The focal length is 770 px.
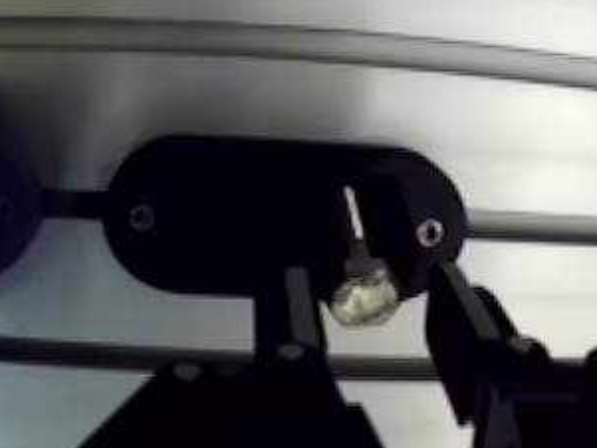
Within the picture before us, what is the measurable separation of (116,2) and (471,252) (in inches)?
5.09

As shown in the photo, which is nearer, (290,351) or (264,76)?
(290,351)

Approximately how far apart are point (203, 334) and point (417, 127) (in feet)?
0.30

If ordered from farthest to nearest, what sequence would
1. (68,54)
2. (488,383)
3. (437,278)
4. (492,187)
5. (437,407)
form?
(437,407) > (492,187) > (68,54) > (437,278) > (488,383)

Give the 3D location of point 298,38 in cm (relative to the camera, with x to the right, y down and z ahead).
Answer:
(0.0, -5.3, 21.4)

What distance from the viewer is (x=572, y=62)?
223mm

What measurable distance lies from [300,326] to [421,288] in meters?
0.08

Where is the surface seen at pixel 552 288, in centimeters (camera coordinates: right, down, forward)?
(8.3, 2.1, 23.9)

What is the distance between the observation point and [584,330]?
0.804ft

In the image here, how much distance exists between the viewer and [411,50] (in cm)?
21.8

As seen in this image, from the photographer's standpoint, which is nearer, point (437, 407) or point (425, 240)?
point (425, 240)

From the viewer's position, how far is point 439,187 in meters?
0.22

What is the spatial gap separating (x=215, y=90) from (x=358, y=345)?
92 millimetres

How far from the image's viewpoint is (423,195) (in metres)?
0.22

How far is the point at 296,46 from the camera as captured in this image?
21.5 centimetres

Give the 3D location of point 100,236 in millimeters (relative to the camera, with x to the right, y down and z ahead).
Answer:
(-59, 4, 222)

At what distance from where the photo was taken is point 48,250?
222 mm

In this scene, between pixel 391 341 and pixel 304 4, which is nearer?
pixel 304 4

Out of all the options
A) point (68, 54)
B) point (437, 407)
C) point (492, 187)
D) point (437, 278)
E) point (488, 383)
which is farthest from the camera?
point (437, 407)

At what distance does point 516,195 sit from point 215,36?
0.10 m

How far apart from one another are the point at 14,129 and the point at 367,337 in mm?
126

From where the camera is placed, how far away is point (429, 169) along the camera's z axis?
216mm

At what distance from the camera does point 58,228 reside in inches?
8.65
